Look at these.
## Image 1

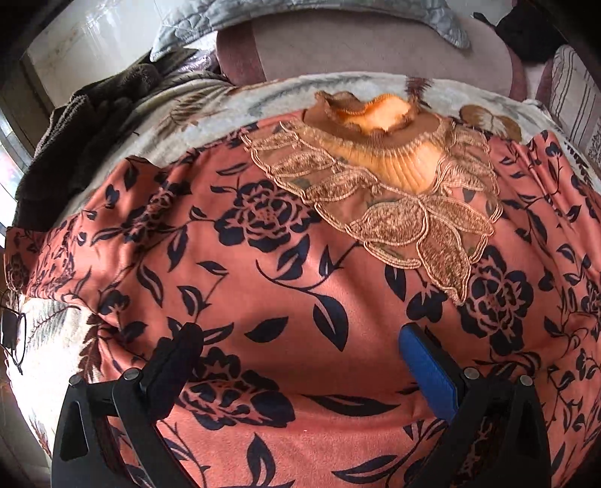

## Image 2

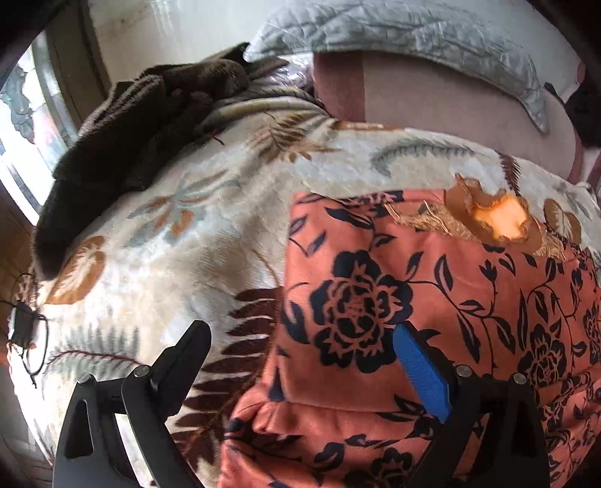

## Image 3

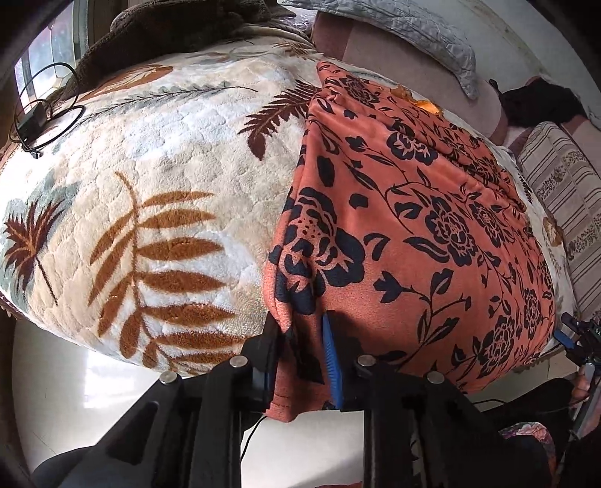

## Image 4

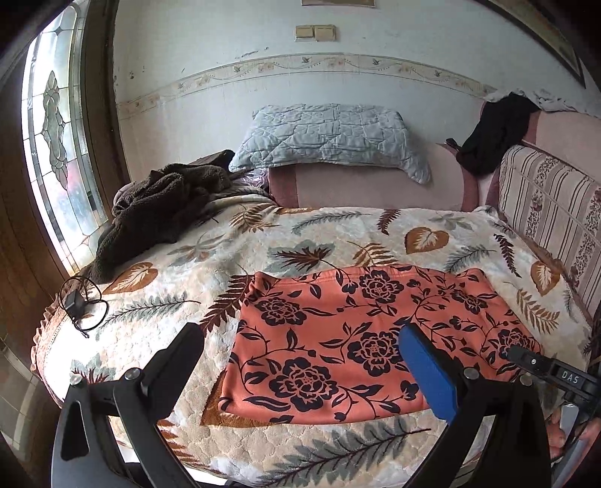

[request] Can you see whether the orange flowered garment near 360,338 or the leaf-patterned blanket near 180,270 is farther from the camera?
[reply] The leaf-patterned blanket
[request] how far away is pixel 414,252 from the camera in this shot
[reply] 49.5cm
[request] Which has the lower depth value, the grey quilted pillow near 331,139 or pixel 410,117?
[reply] The grey quilted pillow near 331,139
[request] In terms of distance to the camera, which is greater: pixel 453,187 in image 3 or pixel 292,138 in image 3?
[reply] Pixel 453,187 in image 3
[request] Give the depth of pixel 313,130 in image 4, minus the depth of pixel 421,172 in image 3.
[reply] 40.8cm
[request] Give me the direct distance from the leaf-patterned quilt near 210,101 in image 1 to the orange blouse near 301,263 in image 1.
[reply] 36.4cm
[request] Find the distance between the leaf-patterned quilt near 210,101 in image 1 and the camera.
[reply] 31.3cm
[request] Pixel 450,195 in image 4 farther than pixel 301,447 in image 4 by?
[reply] 48.7cm
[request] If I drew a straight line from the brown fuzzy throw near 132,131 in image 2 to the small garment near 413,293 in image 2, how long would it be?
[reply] 42.6cm
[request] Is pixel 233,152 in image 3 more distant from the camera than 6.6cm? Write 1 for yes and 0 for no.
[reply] 1
